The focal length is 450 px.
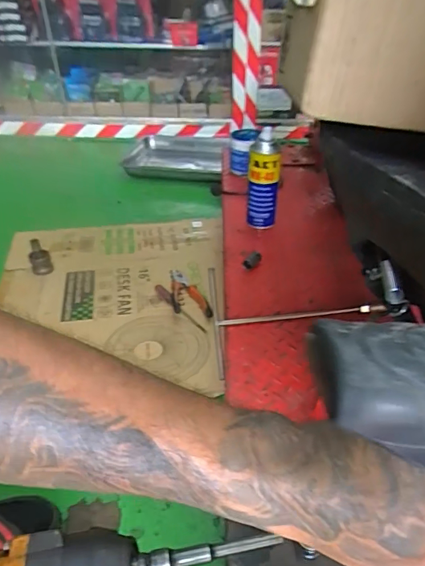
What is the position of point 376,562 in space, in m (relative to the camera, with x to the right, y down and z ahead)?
(0.072, 0.122, 0.175)

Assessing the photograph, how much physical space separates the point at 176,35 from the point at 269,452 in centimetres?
181.6

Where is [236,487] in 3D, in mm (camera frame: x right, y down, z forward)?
(11, 95, 193)

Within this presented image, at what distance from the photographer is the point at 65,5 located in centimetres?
178.8

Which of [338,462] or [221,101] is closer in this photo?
[338,462]

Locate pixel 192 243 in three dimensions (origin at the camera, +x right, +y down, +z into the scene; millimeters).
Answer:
(-54, -95, 1279)

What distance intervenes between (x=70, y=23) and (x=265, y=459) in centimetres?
198.2

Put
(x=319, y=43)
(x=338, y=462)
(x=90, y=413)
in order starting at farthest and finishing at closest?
(x=319, y=43), (x=90, y=413), (x=338, y=462)

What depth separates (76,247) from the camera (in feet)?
4.117

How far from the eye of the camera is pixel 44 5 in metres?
1.772

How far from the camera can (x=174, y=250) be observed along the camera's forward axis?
4.014 ft

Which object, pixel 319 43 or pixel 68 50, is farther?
pixel 68 50

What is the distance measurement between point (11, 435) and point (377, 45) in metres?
0.365

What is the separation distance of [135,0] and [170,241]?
0.901 m

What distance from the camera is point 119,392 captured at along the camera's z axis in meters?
0.217

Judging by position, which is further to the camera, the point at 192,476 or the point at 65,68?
the point at 65,68

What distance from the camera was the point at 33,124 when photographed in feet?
6.448

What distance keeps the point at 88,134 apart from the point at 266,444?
1.925 m

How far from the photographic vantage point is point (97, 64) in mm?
1908

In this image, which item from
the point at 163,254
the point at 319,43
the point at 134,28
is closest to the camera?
the point at 319,43

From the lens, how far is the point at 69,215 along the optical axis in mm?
1677

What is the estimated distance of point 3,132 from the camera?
194.6cm

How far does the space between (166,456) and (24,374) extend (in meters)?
0.079
